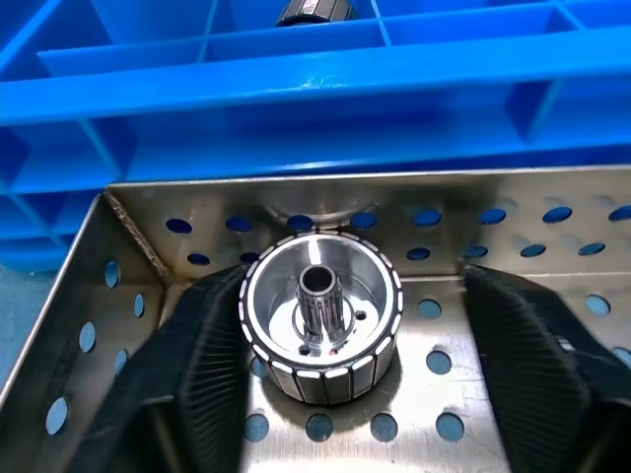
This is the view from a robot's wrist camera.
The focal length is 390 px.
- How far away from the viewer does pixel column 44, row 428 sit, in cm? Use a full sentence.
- Pixel column 44, row 428 appears at a camera distance of 6.9 centimeters.
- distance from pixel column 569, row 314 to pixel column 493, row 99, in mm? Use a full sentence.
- The distance separating pixel column 569, row 314 and pixel column 493, row 99 is roughly 48 millimeters.
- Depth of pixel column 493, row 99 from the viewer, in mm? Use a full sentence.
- The distance from the camera to pixel column 493, row 99 is 86 millimeters.
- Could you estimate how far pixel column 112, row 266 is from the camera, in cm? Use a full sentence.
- Relative to the camera, pixel column 112, row 266 sits at a depth of 9.2 centimeters.
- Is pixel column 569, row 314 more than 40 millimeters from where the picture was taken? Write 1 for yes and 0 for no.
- 1
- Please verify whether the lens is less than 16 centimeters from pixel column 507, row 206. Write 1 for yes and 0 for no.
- 1
